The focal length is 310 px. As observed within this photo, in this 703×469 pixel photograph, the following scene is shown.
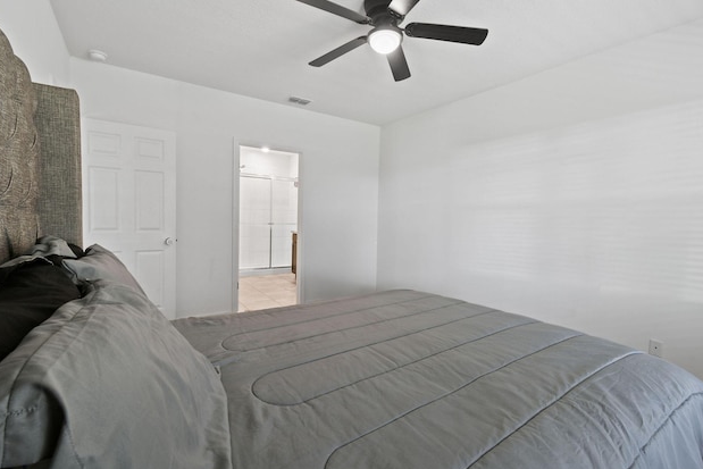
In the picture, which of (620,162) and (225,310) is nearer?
(620,162)

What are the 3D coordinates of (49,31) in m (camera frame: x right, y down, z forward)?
(-1.97, -1.33, 2.04)

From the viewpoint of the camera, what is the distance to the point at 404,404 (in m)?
0.91

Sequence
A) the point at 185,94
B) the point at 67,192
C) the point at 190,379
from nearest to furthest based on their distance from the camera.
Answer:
the point at 190,379 → the point at 67,192 → the point at 185,94

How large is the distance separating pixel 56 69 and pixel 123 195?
1065 millimetres

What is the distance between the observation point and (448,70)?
2.85 metres

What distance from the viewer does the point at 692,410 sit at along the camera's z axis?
106 centimetres

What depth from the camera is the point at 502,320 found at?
5.55 ft

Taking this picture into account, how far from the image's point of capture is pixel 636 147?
2.31m

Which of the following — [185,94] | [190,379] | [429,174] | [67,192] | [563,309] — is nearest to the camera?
[190,379]

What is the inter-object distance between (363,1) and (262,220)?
17.5ft

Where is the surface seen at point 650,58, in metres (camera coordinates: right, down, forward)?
(2.15, -1.27, 2.27)

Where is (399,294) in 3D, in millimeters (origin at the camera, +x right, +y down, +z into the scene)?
(339, 428, 2242)

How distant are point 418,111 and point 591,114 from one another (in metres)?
1.89

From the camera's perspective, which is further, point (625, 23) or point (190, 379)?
point (625, 23)

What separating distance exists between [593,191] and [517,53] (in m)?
1.26

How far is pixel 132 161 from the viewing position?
2925 millimetres

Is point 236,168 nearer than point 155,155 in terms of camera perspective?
No

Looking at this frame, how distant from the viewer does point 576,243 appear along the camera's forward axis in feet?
8.56

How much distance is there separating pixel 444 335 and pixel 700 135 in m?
2.24

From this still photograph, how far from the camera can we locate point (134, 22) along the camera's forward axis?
223 centimetres

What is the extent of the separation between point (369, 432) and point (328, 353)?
45 centimetres

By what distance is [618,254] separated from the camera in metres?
2.40
